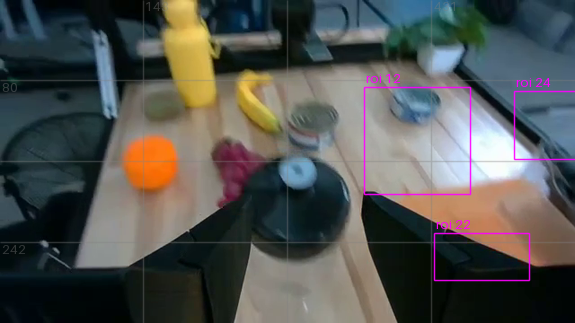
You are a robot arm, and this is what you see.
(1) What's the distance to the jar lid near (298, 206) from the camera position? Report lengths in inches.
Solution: about 6.1 in
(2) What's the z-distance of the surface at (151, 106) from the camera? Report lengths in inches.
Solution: about 19.7 in
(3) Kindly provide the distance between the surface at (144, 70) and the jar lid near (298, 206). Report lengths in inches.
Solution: about 23.1 in
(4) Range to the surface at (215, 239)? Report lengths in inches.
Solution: about 2.8 in
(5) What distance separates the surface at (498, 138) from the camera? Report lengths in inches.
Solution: about 20.7 in
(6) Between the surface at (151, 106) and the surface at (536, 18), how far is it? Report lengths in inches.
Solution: about 145.7 in
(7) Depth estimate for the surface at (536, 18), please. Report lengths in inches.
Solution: about 109.5 in
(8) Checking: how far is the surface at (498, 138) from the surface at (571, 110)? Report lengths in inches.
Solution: about 87.1 in
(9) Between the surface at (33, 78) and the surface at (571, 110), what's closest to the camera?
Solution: the surface at (33, 78)
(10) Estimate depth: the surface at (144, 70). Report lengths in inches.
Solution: about 24.1 in
